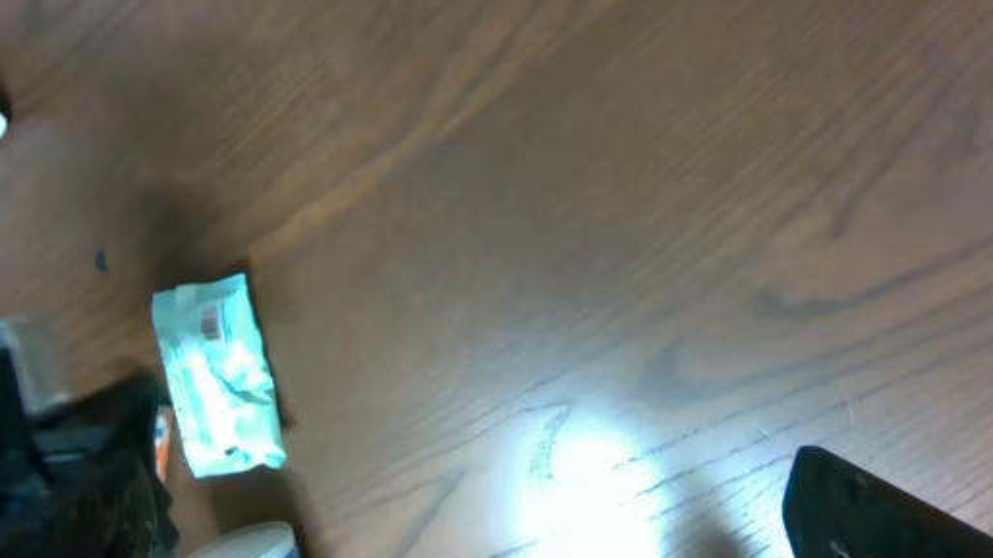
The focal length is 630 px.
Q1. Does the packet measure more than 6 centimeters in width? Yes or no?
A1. yes

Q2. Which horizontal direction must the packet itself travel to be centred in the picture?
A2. right

